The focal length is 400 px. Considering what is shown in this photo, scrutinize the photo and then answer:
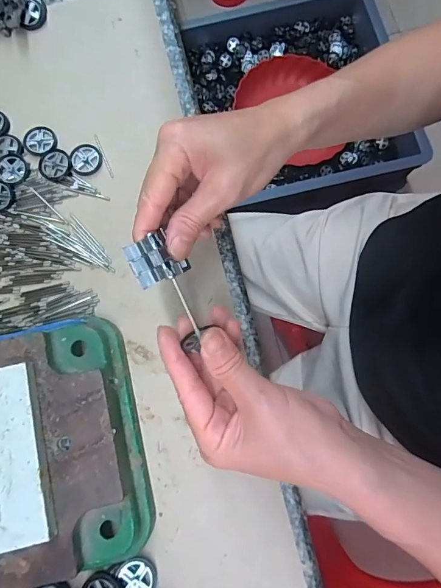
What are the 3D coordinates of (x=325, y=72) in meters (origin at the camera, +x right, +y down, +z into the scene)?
(0.216, -0.457, 0.810)

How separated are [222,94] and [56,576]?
817 mm

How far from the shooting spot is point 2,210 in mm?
329

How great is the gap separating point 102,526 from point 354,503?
159 mm

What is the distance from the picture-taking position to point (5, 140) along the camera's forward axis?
0.339 metres

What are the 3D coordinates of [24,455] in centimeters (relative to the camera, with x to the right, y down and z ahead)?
(-12.1, 9.9, 25.0)

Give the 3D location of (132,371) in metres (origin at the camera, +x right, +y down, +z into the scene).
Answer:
(-0.068, 0.059, 0.311)

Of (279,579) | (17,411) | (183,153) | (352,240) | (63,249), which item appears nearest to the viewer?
(183,153)

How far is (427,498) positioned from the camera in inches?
9.79

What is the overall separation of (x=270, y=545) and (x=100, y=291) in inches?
8.71

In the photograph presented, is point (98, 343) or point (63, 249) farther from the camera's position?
point (63, 249)

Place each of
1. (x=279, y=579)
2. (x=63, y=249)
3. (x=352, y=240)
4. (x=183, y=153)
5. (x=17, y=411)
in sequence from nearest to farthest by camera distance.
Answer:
1. (x=183, y=153)
2. (x=17, y=411)
3. (x=279, y=579)
4. (x=63, y=249)
5. (x=352, y=240)

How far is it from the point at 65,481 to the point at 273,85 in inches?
31.62

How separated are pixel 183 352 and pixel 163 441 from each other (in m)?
0.095

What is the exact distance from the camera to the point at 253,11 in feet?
2.559

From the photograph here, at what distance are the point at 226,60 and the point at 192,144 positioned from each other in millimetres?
710

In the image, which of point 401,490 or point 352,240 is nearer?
point 401,490

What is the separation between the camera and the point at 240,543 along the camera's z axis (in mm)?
286

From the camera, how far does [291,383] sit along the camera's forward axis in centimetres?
61.0

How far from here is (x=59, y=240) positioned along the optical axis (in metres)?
0.324

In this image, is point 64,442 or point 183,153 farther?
point 64,442

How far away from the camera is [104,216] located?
33.2cm

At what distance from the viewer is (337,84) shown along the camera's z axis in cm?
26.7
